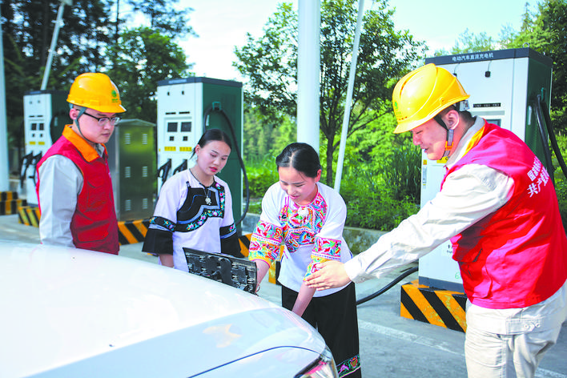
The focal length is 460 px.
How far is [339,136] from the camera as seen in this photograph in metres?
10.3

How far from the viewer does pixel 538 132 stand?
13.7 feet

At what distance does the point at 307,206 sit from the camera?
2453mm

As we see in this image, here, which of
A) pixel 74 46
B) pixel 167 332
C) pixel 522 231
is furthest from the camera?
pixel 74 46

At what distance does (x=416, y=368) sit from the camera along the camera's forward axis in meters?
3.30

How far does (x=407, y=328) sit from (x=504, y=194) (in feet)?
8.72

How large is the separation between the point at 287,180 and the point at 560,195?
5798mm

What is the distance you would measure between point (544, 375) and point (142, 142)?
267 inches

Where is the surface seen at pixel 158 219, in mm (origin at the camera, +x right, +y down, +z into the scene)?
(-727, 174, 2689)

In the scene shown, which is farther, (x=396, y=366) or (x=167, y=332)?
(x=396, y=366)

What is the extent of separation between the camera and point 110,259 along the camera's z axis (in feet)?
5.95

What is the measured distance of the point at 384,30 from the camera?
828cm

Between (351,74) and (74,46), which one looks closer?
(351,74)

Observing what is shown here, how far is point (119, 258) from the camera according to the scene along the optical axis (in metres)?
1.89

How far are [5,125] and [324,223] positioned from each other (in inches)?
382

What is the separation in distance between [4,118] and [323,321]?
965 cm

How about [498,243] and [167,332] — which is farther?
[498,243]

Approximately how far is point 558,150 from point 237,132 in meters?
4.25

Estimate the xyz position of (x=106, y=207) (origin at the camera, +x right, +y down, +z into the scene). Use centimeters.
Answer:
(-109, 11, 285)

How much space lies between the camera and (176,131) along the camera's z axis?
6.69m

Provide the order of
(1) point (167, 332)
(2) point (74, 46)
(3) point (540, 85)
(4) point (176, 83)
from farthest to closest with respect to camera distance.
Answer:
(2) point (74, 46)
(4) point (176, 83)
(3) point (540, 85)
(1) point (167, 332)

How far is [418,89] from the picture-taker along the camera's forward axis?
1.91 meters

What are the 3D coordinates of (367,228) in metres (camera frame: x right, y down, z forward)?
(1.24, 0.58, 6.78)
